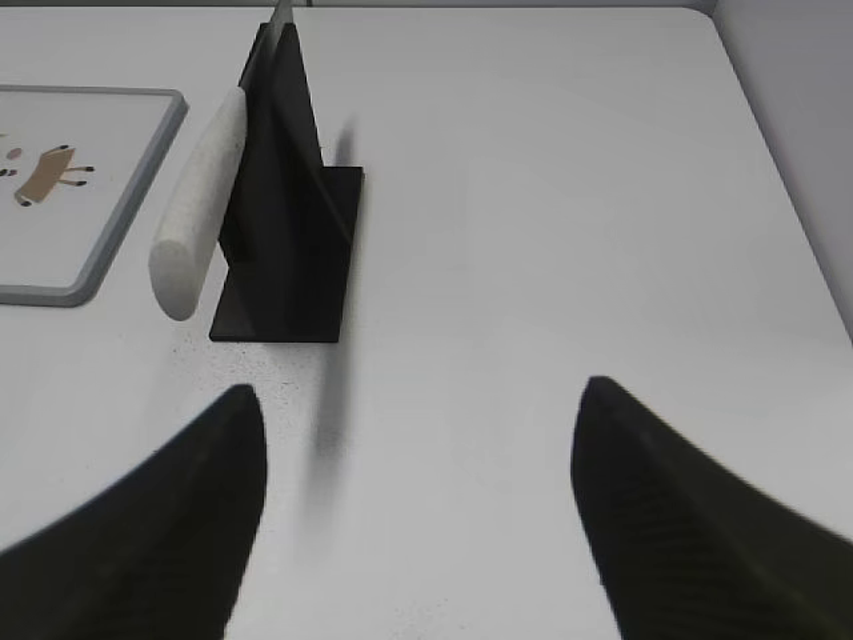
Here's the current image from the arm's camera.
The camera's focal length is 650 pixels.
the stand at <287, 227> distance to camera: 383 mm.
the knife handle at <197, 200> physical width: 23 mm.
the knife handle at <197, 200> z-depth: 268 mm.
